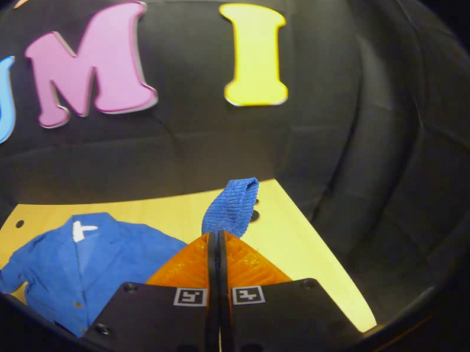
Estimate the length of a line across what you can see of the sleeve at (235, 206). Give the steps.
True size ≈ 3.7 cm
Edges: (213, 201), (252, 211)
Size in pixels = √((252 - 213)² + (211 - 201)²) = 40 px
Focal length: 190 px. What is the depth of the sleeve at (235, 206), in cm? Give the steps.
Distance = focal length × true size / size in pixels = 190 × 3.7 / 40 = 17.6 cm
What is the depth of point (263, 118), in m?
0.489
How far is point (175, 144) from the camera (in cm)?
49.0
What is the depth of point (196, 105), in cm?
43.4
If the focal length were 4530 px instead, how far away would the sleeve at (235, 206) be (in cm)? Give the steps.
Distance = focal length × true size / size in pixels = 4530 × 3.7 / 40 = 419.0 cm
